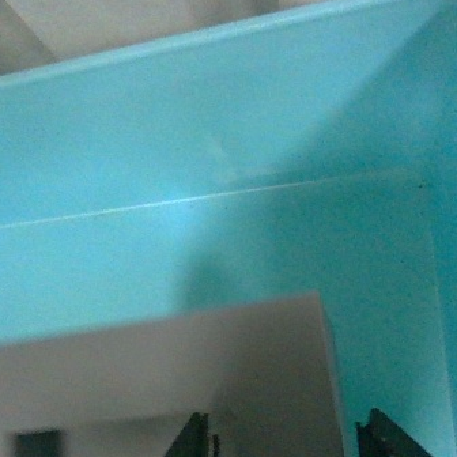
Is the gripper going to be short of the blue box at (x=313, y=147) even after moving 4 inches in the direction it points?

Yep

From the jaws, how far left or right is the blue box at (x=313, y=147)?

32 millimetres to the right

